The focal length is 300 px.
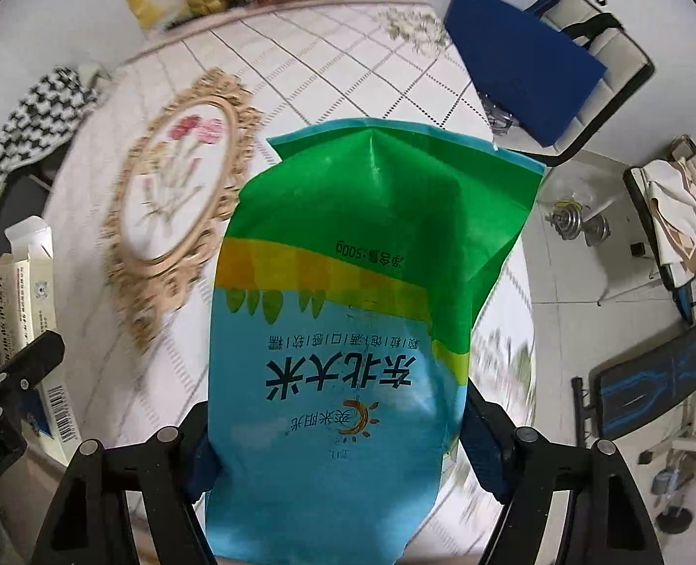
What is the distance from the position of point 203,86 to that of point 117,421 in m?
0.435

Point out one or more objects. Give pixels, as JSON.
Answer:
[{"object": "medicine box", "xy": [30, 313]}]

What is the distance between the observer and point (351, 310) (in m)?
0.080

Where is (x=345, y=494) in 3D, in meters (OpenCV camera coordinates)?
(-0.001, 0.066, 0.077)

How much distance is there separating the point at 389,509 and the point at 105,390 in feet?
1.001

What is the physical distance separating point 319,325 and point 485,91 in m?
0.876

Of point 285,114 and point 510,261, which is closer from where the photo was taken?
point 510,261

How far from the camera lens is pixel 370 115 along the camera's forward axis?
0.283 meters

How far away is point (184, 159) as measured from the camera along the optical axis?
288 mm

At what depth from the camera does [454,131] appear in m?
0.273

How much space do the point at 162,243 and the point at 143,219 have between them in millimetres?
50

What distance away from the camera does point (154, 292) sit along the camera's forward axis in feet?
0.810

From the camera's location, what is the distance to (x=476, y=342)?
21.8 centimetres

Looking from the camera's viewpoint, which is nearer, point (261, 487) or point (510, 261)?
point (261, 487)

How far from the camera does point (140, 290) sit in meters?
0.249

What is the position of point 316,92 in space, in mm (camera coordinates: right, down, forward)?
(-36, -220, 300)

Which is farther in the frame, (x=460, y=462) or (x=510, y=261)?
(x=510, y=261)

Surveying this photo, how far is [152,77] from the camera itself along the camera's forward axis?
36.0 centimetres
